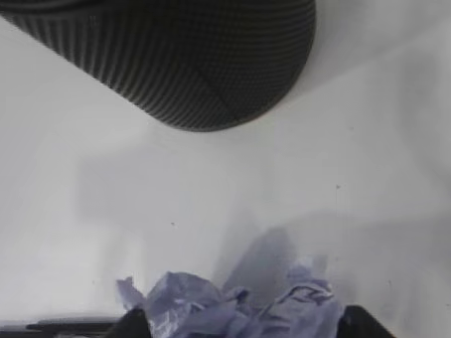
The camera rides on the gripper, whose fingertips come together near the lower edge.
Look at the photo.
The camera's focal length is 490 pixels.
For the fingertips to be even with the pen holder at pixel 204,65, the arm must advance 0.03 m.
